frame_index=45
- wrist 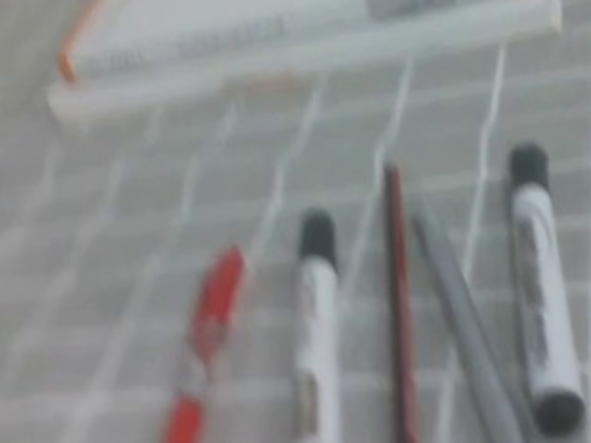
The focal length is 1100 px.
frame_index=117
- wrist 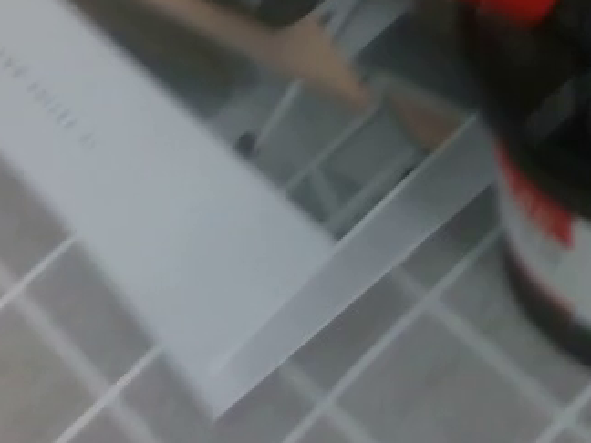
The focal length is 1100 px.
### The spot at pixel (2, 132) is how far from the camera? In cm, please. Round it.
about 34 centimetres

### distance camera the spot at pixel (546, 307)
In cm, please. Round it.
about 27 centimetres

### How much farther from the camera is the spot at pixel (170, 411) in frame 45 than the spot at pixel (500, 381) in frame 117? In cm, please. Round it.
12 centimetres

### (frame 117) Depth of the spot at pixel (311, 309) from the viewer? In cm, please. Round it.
about 29 centimetres

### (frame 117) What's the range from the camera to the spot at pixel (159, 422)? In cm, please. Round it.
about 30 centimetres

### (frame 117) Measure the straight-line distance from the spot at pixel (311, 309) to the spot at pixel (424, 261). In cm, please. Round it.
about 4 centimetres

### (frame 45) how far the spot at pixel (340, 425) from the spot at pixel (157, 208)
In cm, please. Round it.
about 20 centimetres

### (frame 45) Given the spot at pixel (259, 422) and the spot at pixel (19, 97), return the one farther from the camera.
the spot at pixel (19, 97)

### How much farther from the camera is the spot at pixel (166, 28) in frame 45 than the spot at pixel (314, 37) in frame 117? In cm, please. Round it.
29 centimetres

